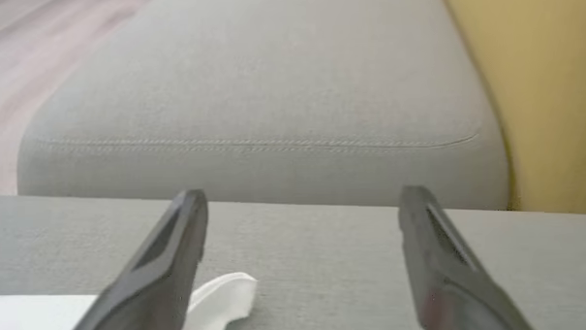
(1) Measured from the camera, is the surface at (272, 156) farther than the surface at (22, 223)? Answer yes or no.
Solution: Yes
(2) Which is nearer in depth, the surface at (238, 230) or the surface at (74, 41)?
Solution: The surface at (238, 230)
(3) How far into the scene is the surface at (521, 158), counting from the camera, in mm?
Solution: 496 mm
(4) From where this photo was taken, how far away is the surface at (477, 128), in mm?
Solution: 496 mm
